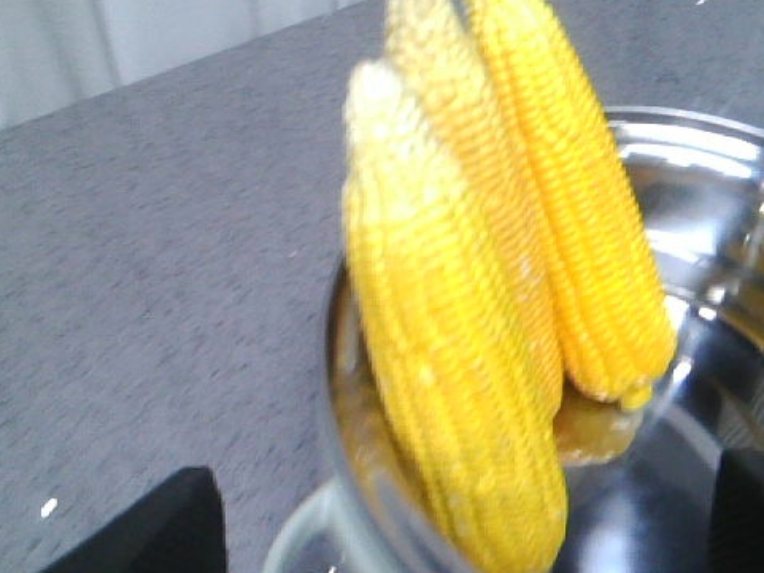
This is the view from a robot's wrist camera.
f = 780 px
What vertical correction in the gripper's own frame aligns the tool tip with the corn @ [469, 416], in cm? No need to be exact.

down 5

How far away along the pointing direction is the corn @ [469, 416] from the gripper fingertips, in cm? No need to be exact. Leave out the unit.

11

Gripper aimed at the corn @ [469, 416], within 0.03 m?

no

